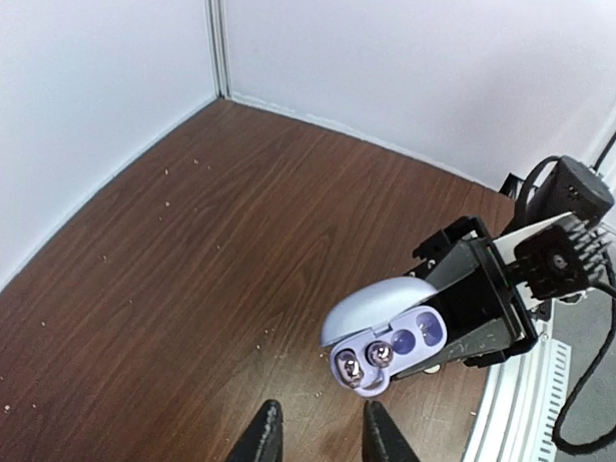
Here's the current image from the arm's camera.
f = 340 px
What depth would a depth sensor at the camera report for the spot at <478, 302>?
=> 189 millimetres.
What depth would a depth sensor at the camera report for the spot at <272, 364>?
=> 370 millimetres.
What depth would a depth sensor at the camera report for the spot at <299, 329>?
=> 401 millimetres.
What depth would a depth sensor at the camera report for the spot at <452, 162>?
=> 658 millimetres.
